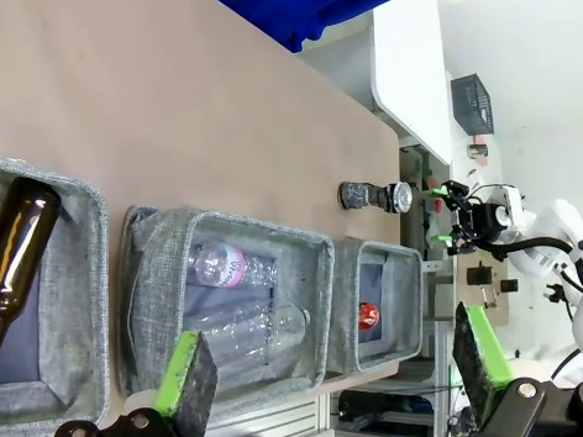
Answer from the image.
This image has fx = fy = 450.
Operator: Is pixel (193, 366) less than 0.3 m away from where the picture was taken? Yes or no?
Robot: Yes.
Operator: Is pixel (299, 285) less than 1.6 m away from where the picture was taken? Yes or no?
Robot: Yes.
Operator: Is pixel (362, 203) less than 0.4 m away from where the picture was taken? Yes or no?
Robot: No.
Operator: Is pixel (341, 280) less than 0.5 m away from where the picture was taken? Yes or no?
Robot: No.
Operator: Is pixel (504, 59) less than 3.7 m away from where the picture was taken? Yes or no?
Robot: Yes.
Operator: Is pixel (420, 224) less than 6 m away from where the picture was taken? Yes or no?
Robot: Yes.
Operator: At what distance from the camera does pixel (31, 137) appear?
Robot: Close to 0.392 m.
